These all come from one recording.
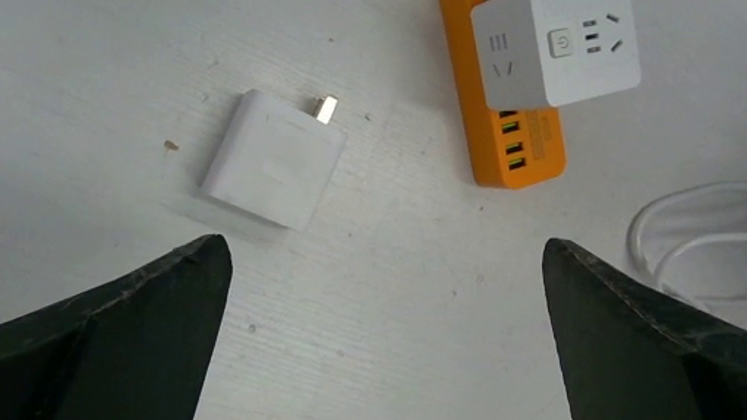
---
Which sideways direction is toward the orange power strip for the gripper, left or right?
right

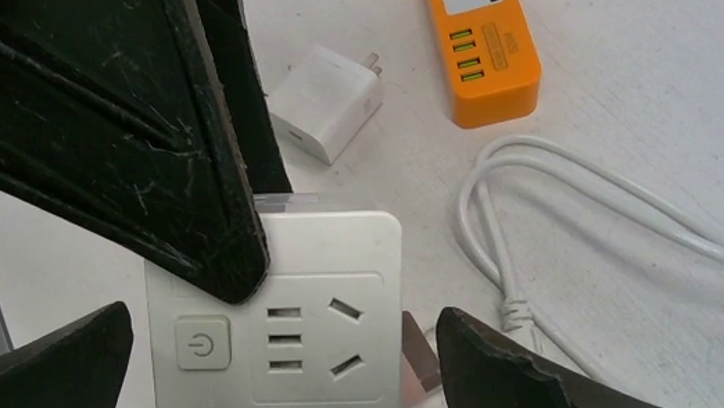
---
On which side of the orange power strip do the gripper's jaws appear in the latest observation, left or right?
left

